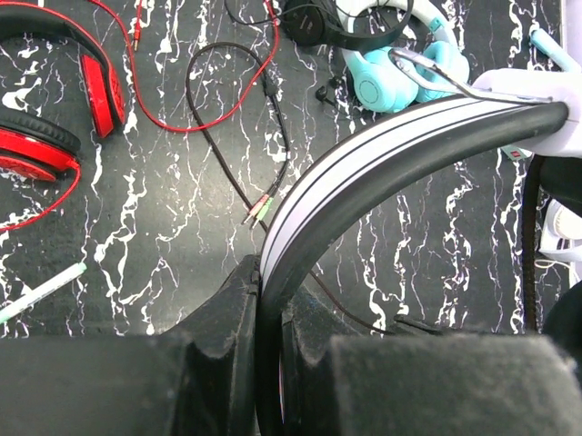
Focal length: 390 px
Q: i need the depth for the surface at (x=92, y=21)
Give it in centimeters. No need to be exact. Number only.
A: 47
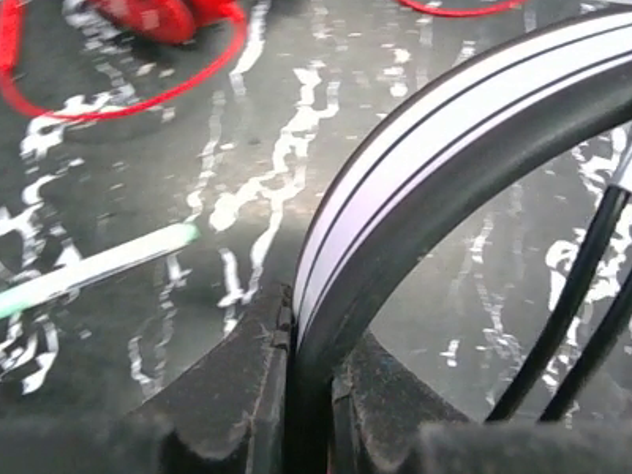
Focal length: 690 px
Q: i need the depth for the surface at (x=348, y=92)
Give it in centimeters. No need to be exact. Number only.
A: 41
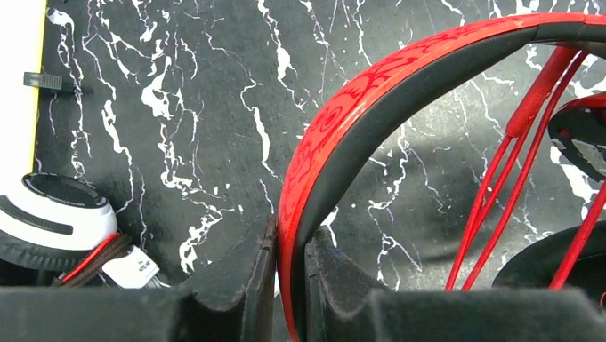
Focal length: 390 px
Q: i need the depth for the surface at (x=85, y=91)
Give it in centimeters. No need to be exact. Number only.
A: 37
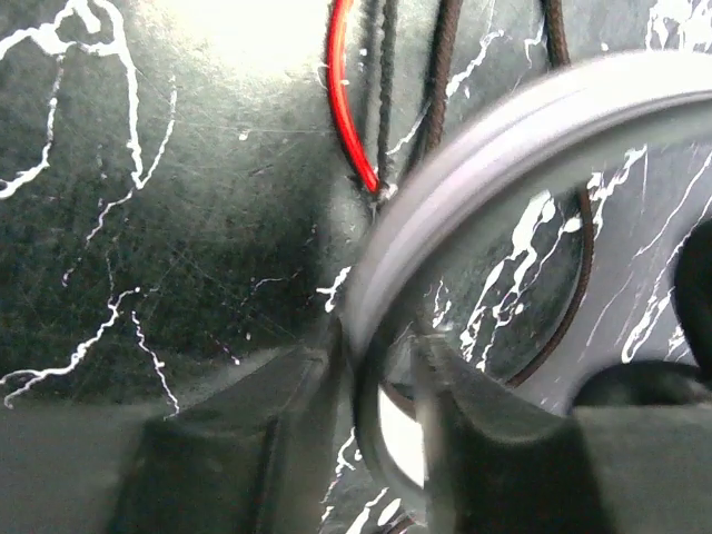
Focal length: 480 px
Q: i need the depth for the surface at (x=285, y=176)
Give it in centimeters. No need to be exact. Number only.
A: 13
